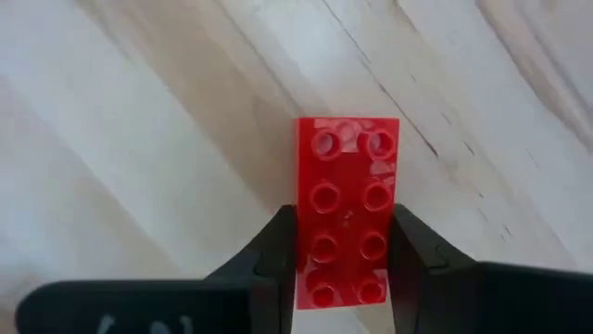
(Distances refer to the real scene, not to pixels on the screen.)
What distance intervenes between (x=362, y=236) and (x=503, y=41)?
9.0cm

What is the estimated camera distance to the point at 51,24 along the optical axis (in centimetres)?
10.4

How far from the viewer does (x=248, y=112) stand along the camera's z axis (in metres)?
0.111

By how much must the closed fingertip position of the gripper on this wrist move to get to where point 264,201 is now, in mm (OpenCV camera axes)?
(-24, -6, 6)

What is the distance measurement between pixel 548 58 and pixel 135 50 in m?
0.152

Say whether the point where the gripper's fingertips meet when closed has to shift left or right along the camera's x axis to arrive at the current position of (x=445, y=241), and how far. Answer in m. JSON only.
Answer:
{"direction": "right", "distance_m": 0.025}

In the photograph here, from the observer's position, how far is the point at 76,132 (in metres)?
0.110

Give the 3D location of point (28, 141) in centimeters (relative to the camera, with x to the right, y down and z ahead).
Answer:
(-10.1, -1.0, 11.0)

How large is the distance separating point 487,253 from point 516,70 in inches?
2.85

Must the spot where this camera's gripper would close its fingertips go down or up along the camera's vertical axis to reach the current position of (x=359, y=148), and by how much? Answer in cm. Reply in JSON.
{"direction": "up", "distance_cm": 2.5}

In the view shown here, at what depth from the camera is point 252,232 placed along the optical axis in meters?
0.117

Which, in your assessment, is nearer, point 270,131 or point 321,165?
point 321,165

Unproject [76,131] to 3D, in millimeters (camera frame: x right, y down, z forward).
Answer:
(-83, -14, 110)

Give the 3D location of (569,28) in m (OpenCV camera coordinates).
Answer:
(0.099, -0.052, 0.110)

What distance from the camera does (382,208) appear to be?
0.297 ft

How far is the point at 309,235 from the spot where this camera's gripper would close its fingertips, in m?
0.020

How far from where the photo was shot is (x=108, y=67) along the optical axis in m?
0.107

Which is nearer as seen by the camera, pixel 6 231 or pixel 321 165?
pixel 321 165

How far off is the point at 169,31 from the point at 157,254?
8.4 cm

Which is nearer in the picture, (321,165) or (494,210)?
(321,165)

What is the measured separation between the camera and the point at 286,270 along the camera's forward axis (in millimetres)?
73

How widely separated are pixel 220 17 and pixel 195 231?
80 mm

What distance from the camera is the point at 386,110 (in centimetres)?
11.2

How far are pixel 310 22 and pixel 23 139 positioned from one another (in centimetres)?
11.4

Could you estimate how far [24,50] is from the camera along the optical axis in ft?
0.345
